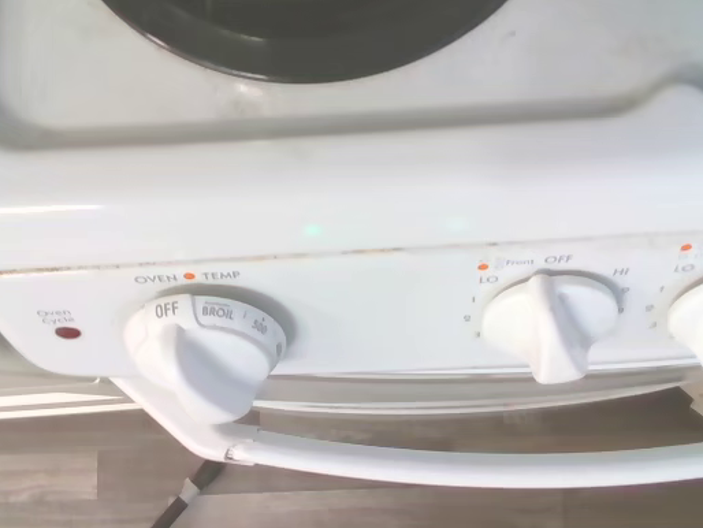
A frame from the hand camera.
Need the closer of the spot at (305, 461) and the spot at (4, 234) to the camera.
The spot at (4, 234) is nearer.
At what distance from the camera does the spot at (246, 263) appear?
Estimated at 28.8 centimeters.
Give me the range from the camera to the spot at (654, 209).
Around 27.6 centimeters.
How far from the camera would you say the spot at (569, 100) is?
I'd say 27.9 centimeters.
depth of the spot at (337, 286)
30.1 centimeters.
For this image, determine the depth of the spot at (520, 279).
I'd say 30.2 centimeters.
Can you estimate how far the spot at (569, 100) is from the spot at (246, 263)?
12.3 centimeters or so.
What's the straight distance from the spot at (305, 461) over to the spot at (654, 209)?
Around 20.5 centimeters, point to point.
